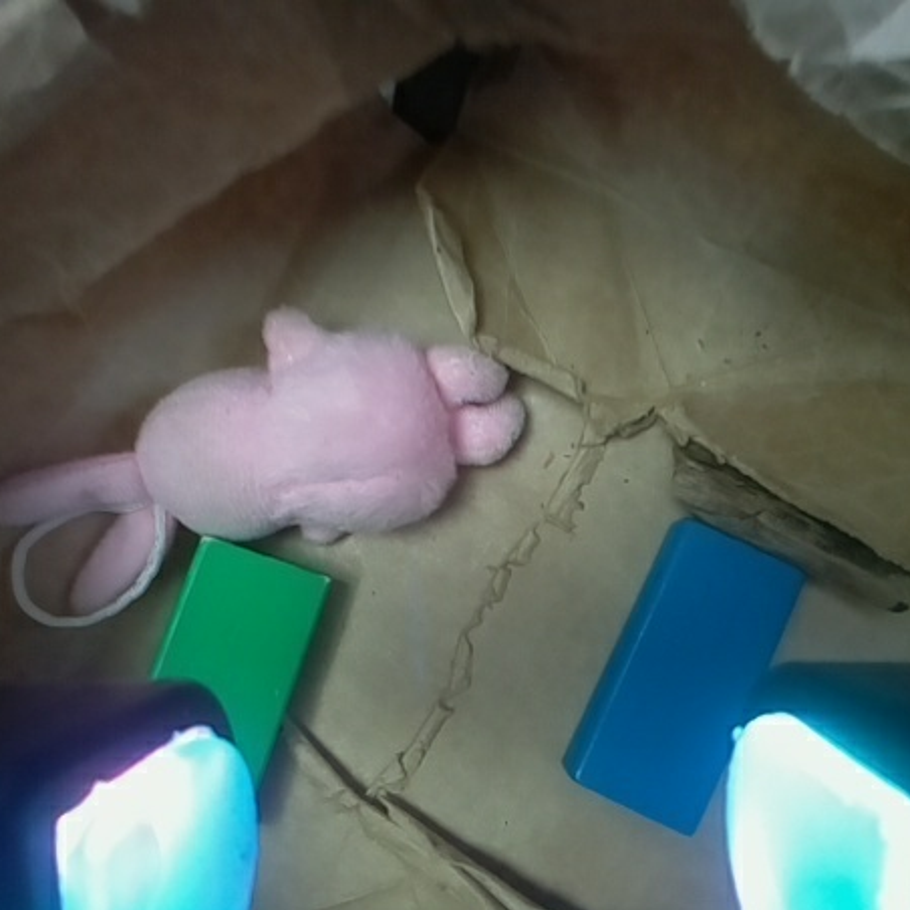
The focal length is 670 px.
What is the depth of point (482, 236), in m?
0.154
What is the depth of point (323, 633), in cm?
15.8
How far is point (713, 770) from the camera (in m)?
0.137
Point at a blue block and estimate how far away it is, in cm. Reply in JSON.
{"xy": [651, 745], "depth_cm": 13.8}
